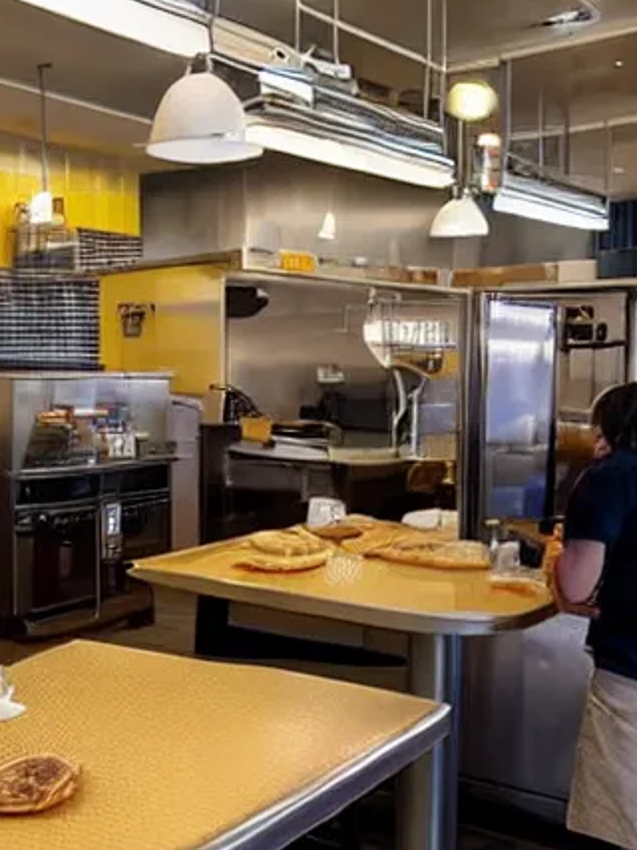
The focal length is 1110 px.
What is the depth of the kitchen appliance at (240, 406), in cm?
786.7
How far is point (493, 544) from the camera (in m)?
3.787
